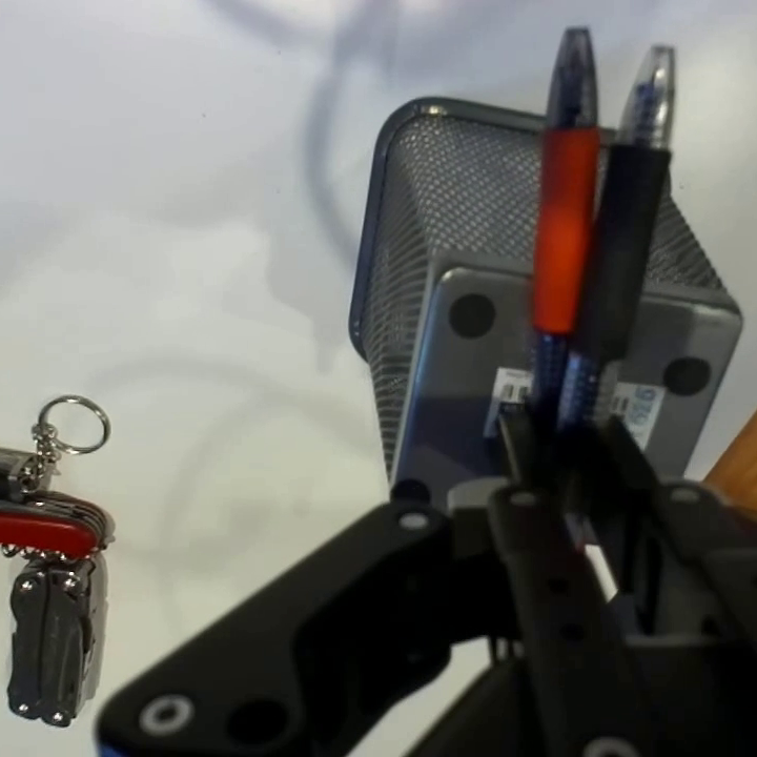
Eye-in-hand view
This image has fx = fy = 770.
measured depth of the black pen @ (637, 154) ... 5.5 inches
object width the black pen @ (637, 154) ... 0.4 inches
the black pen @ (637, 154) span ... 2.8 inches
